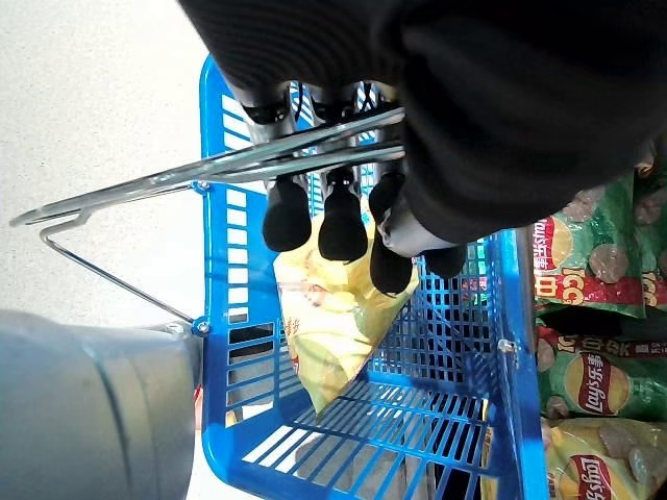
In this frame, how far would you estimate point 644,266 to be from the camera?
0.42 metres

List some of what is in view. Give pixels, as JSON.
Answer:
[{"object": "yellow chip bag", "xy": [334, 324]}]

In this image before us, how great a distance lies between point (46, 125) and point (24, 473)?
58.1 centimetres

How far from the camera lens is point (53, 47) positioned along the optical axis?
50.3 centimetres

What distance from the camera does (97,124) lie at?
1.693 ft

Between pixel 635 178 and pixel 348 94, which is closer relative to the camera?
pixel 348 94

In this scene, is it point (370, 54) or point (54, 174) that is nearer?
point (370, 54)

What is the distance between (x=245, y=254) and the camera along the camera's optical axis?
1.061 ft

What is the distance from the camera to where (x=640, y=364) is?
41.4cm

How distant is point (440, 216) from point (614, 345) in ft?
1.75

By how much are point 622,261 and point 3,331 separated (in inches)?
21.83

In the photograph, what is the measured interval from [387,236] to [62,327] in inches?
5.72

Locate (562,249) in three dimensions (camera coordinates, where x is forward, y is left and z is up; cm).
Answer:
(42.1, -28.5, 2.5)

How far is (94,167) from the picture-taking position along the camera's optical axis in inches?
20.01

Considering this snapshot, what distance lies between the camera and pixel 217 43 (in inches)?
2.62

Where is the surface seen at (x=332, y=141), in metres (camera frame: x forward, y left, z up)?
(0.108, 0.003, 0.042)

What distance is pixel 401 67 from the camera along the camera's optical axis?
6.0cm

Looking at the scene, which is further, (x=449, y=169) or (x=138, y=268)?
(x=138, y=268)
